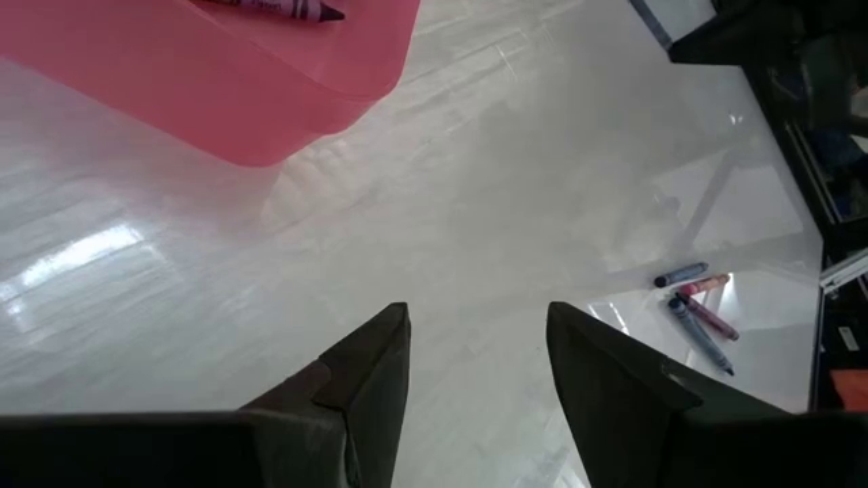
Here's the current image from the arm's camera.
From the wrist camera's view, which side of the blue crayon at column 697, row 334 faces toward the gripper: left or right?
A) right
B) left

B)

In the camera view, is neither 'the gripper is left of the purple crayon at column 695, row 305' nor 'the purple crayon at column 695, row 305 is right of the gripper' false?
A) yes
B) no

A)

